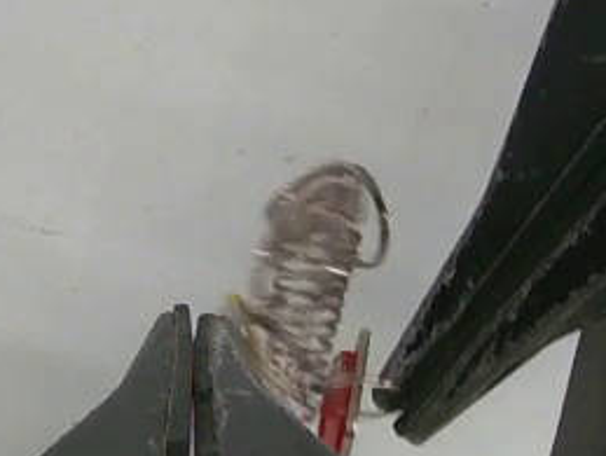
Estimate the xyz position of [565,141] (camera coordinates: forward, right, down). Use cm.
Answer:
(12.3, 3.4, -1.1)

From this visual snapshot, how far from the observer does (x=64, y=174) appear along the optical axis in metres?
0.39

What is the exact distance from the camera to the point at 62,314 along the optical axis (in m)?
0.37

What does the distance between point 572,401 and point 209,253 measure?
0.515 feet

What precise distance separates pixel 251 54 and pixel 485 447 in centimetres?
19.6

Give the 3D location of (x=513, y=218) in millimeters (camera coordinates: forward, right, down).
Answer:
(129, 28, -1)

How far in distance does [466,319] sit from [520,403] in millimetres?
250

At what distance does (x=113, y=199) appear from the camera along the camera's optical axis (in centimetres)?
39.0

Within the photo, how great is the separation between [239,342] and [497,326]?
3.8 cm

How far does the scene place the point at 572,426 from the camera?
37.2 centimetres

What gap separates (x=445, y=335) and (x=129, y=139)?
0.28 m

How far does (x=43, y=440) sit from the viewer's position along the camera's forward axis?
1.164ft

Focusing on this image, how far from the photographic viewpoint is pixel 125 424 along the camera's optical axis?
9.7 centimetres

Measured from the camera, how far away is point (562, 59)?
12.0cm

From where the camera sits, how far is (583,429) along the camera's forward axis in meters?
0.37

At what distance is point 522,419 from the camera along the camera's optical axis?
0.37 meters

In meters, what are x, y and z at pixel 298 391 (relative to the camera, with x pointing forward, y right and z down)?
(0.156, -0.001, 0.028)
